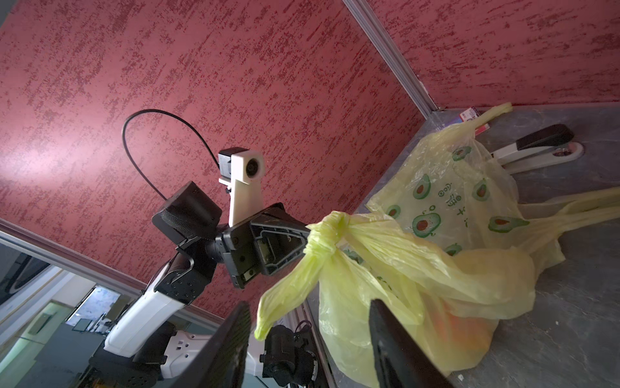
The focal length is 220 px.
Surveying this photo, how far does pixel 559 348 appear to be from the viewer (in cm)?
27.8

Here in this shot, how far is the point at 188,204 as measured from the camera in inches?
11.18

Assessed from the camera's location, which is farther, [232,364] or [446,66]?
[446,66]

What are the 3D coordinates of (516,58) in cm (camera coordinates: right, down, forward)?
(43.4, -25.2, 44.6)

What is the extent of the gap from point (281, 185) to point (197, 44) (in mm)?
415

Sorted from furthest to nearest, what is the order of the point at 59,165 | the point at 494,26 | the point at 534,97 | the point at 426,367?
the point at 59,165, the point at 534,97, the point at 494,26, the point at 426,367

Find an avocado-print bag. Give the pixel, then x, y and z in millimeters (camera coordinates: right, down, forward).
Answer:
(445,188), at (332, -4, 518)

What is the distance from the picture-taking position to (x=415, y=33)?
0.57m

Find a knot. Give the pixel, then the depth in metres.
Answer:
(321, 235), 0.193 metres

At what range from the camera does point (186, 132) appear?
0.60 m

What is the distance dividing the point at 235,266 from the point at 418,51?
69.9cm

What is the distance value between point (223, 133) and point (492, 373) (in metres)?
0.71

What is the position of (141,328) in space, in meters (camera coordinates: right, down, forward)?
(-0.269, 0.211, 0.355)

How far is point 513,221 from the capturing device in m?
0.36

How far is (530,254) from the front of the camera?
31.6 centimetres

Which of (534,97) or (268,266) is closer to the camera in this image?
(268,266)

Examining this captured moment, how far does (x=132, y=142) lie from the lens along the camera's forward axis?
1.883 ft

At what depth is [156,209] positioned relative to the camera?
0.64 meters

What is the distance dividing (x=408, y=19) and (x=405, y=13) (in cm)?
1.7
